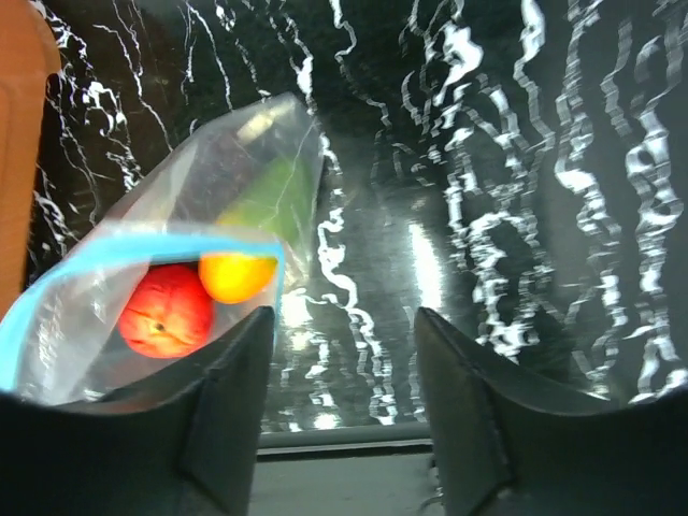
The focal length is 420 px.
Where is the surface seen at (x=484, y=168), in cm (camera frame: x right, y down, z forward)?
(11.4, -8.0, 35.4)

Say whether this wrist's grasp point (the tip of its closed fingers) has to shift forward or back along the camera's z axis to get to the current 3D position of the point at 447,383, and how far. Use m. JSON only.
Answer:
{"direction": "back", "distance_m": 0.044}

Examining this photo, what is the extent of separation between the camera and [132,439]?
54 millimetres

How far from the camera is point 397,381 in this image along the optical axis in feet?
1.434

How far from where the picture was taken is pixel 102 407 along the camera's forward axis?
67 mm

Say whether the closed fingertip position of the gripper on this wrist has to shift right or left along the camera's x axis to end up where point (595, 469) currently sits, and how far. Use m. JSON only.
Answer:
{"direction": "right", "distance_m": 0.030}

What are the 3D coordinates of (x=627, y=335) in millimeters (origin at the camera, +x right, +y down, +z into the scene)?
(260, 68, 389)

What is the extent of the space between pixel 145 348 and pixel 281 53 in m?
0.255

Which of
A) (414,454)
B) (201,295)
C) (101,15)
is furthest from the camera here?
(414,454)

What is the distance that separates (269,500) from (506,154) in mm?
478

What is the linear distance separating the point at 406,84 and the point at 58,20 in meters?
0.301

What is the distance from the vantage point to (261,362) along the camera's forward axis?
0.131 m

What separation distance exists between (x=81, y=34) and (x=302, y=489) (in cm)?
52.1

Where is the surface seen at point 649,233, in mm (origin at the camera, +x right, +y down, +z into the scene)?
(257, -25, 355)

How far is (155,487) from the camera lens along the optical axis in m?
0.063

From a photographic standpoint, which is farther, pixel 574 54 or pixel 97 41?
pixel 97 41

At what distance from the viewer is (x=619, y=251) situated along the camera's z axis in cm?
36.3

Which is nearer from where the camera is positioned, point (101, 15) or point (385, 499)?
point (101, 15)

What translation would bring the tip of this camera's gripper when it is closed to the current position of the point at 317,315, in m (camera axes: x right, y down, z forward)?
(-0.029, 0.033, 0.272)

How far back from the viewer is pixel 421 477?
475 mm

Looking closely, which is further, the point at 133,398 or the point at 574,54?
the point at 574,54

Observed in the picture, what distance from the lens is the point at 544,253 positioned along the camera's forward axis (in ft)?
1.220

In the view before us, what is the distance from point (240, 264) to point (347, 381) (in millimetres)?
208

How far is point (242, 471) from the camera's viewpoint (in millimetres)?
108

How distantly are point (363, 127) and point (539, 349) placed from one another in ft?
0.875

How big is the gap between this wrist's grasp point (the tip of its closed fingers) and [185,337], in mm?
202

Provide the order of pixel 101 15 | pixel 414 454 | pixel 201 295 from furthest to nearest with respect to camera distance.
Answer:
pixel 414 454 → pixel 101 15 → pixel 201 295
